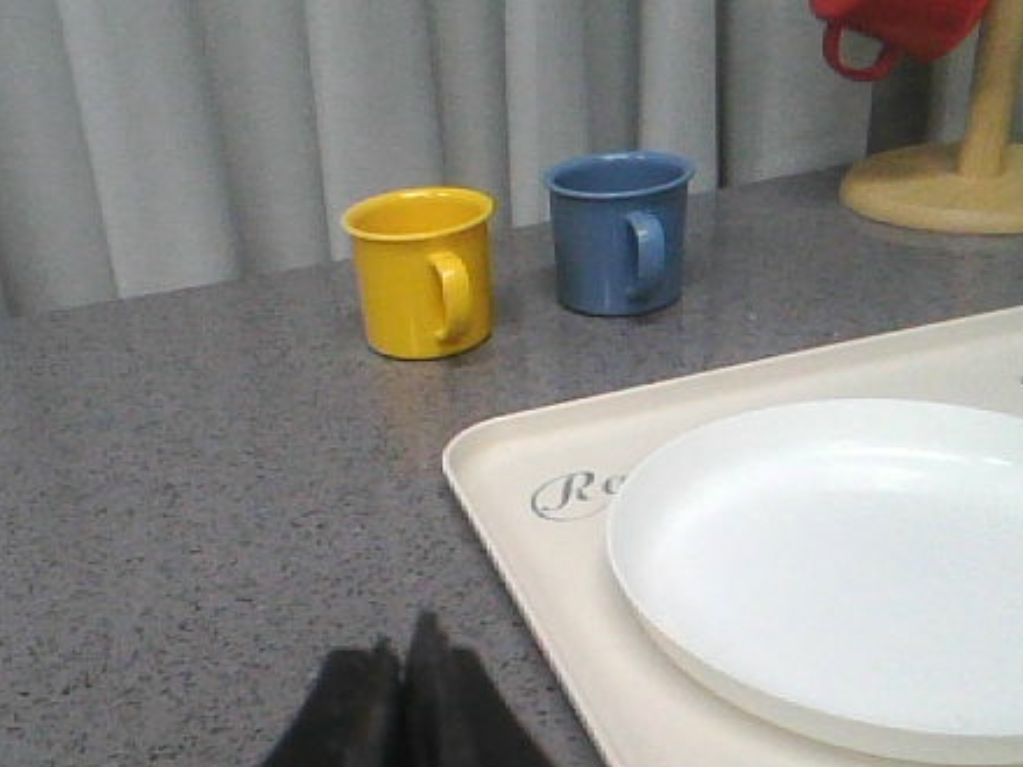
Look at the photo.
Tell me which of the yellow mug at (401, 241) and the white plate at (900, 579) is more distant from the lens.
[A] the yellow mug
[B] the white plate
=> A
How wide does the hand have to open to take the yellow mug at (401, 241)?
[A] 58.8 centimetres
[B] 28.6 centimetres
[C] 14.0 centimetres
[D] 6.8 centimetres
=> D
